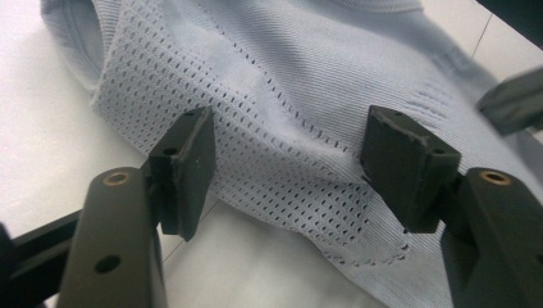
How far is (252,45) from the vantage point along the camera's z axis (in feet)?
0.419

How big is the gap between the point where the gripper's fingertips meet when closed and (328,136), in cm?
2.0

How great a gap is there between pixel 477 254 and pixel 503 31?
1.232ft

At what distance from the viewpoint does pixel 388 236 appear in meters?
0.110

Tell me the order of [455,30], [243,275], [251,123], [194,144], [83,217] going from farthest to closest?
[455,30], [243,275], [251,123], [194,144], [83,217]

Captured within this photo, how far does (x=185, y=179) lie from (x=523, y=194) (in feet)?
0.277

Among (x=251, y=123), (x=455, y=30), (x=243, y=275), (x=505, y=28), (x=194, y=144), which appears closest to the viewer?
(x=194, y=144)

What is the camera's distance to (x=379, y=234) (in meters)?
0.110

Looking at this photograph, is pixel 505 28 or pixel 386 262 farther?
pixel 505 28

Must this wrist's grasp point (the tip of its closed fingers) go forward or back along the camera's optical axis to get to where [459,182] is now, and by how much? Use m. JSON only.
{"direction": "back", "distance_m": 0.038}

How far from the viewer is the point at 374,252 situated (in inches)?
4.46

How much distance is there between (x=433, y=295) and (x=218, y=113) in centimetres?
12.7

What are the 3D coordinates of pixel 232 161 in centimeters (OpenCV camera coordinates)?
(-1.5, 0.3, 11.0)

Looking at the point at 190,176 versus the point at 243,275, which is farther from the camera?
the point at 243,275

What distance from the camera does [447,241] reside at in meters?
0.074

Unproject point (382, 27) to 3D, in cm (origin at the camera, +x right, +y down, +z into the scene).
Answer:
(5.6, -6.4, 14.0)

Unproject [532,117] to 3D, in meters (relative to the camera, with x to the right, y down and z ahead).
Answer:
(0.118, -0.017, 0.125)

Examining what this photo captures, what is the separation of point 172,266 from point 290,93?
9.1 cm

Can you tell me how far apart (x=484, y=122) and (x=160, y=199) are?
0.135 metres

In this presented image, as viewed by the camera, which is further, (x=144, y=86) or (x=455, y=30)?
(x=455, y=30)

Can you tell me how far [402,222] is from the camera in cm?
8.5

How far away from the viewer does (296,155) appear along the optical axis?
0.362 feet

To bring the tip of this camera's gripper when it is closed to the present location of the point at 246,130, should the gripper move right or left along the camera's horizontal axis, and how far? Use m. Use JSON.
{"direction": "left", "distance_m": 0.019}

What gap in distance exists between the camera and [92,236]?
5.6 centimetres

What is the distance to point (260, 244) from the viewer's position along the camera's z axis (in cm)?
13.7

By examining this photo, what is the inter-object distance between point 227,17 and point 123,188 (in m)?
0.093

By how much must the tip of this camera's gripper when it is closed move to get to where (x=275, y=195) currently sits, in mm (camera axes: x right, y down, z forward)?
(-8, 11, 7)
